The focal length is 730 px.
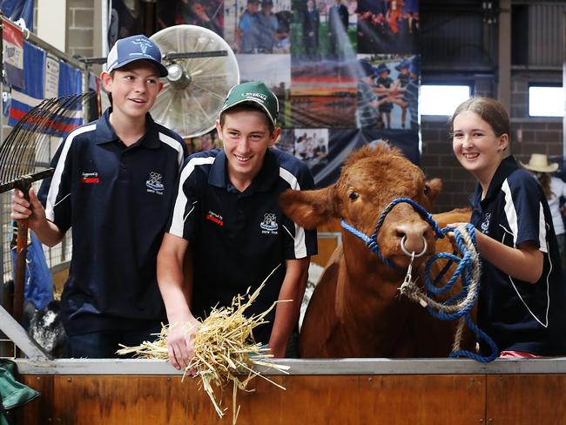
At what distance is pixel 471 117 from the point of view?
9.70ft

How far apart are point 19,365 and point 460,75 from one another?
42.0 feet

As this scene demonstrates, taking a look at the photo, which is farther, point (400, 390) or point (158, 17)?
point (158, 17)

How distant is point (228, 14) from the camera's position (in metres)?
10.3

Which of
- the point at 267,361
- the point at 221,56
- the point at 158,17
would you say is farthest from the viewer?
the point at 158,17

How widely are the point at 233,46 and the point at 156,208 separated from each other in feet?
25.2

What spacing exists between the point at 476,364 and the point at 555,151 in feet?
40.2

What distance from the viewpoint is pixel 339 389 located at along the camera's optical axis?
2.38 m

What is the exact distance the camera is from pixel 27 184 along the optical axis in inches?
111

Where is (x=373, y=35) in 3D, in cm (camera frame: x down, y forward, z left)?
(-258, 1055, -131)

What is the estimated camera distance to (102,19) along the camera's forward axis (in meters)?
7.48

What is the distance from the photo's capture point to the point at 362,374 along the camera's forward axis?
2.39 metres

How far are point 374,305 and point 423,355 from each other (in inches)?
17.9

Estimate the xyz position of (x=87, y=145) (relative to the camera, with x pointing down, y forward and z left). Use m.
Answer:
(-0.29, 3.15, 0.85)

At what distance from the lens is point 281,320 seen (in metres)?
2.98

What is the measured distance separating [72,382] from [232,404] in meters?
0.53

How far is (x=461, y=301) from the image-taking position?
8.95ft

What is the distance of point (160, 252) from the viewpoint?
2.97 m

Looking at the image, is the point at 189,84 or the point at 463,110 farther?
the point at 189,84

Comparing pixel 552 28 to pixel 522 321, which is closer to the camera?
pixel 522 321

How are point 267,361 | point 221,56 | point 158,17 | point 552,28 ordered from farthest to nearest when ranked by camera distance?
1. point 552,28
2. point 158,17
3. point 221,56
4. point 267,361

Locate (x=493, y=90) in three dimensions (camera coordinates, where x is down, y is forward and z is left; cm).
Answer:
(-234, 1387, -402)

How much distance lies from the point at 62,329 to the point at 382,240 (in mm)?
2302
